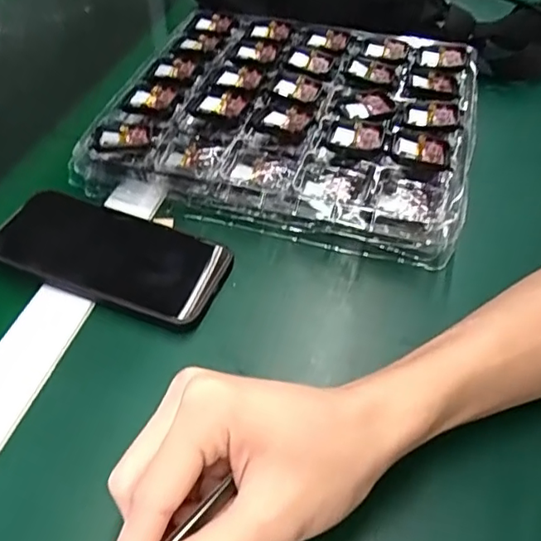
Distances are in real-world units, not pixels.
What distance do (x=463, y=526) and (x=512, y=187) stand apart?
1.763 ft

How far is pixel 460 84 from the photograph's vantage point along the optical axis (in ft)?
1.666

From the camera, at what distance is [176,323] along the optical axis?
0.357 metres

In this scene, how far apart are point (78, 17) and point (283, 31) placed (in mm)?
673

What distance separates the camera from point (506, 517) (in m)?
0.302

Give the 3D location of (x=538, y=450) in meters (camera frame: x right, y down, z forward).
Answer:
(0.147, 0.099, 0.318)

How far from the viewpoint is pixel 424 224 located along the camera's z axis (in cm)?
40.2

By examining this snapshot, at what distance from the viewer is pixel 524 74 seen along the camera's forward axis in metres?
0.631

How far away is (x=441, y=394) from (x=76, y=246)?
0.261 metres

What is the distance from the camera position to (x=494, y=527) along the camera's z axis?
11.74 inches

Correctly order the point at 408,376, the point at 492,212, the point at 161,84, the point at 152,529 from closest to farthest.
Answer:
the point at 152,529 → the point at 408,376 → the point at 161,84 → the point at 492,212

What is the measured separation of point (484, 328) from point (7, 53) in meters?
0.912

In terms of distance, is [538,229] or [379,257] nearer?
[379,257]

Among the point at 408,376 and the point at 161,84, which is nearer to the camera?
the point at 408,376

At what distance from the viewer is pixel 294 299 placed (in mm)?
392

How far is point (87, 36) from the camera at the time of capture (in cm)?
110.0

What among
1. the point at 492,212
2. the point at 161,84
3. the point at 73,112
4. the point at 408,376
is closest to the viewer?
the point at 408,376

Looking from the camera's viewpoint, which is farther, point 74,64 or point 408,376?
point 74,64

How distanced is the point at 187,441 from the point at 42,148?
86.3 centimetres

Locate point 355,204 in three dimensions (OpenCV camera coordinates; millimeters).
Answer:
(58, -45, 402)

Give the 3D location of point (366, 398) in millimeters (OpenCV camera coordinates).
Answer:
(45, 60, 269)

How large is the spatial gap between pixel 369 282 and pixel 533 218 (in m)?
0.462

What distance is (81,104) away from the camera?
1051 millimetres
